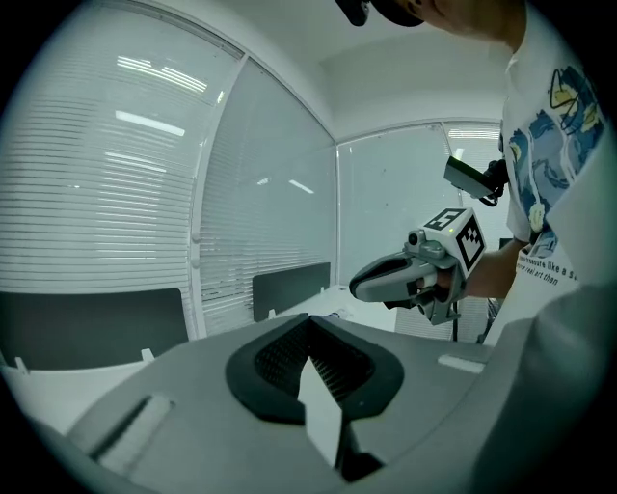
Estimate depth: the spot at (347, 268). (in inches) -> 53.9 in, roughly.
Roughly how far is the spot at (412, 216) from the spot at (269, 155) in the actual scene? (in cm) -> About 116.4 cm.
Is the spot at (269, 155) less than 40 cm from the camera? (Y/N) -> N
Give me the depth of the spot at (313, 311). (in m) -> Close to 0.791 m.
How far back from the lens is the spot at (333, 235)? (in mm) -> That's 1347 mm.
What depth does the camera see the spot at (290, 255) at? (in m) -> I'd say 0.877 m.
